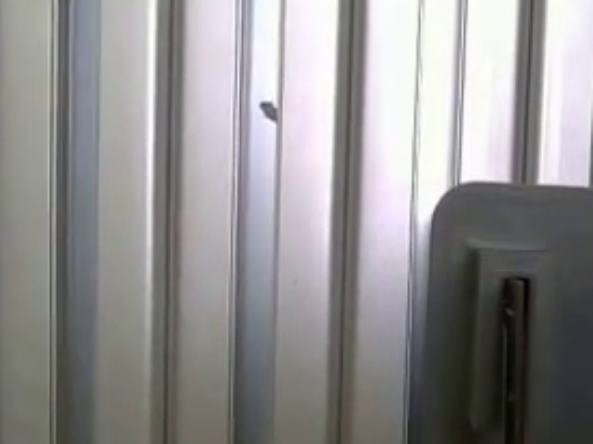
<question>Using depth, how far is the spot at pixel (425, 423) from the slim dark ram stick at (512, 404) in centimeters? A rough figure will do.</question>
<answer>2 cm</answer>
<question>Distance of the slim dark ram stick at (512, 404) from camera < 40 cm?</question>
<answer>yes</answer>
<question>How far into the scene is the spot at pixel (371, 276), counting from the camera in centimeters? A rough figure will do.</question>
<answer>19 cm</answer>
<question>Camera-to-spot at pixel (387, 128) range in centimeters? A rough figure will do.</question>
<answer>19 cm</answer>
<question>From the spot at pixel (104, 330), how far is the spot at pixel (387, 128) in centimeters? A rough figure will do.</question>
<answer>8 cm</answer>
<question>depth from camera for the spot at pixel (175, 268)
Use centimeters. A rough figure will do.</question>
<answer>20 cm</answer>
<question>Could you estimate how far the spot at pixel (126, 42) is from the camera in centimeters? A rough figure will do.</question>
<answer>20 cm</answer>
